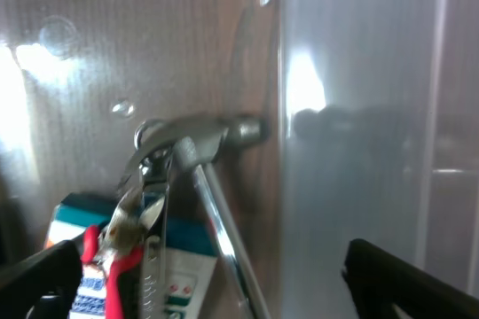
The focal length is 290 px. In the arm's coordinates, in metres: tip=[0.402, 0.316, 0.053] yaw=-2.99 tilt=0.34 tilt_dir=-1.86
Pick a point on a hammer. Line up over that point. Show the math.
Hammer: at (197, 136)
Going straight down, the gripper lands at: (191, 210)
Offset right in the picture ≈ 0.002 m
Offset up in the picture ≈ 0.039 m
Picture right, in the arm's axes = (cos(yaw), sin(yaw)) = (cos(-2.99), sin(-2.99)) = (-0.989, -0.151)
Picture up, in the arm's axes = (-sin(yaw), cos(yaw)) = (0.151, -0.989)
Move = offset right × picture right + offset up × picture up = 0.002 × (-0.989, -0.151) + 0.039 × (0.151, -0.989) = (0.004, -0.039) m
New position = tip + move = (0.402, 0.316) + (0.004, -0.039) = (0.406, 0.277) m
Distance to move = √(0.004² + (-0.039)²) = 0.039 m
Already lined up (within 0.02 m)? 0.039 ≥ 0.02, so no
